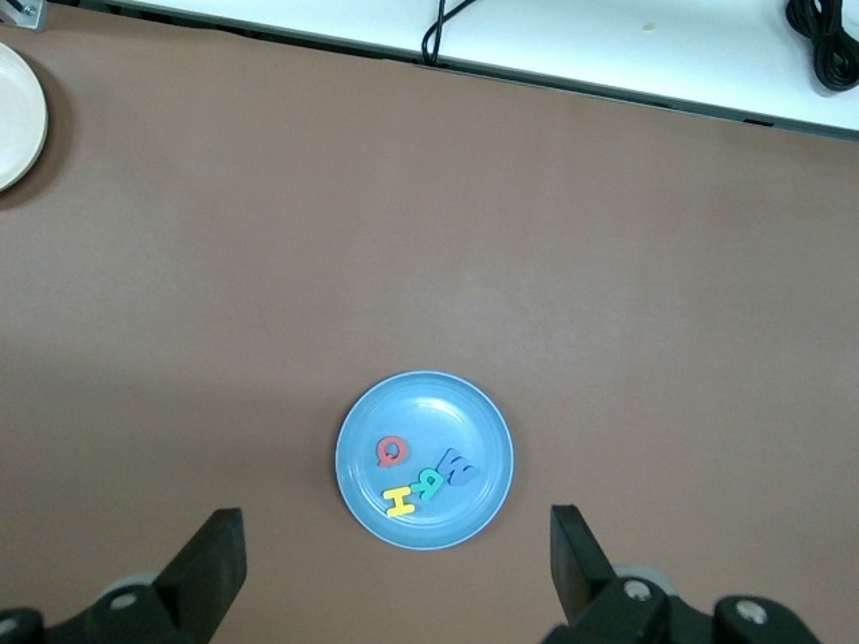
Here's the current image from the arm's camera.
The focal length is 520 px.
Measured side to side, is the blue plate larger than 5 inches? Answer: yes
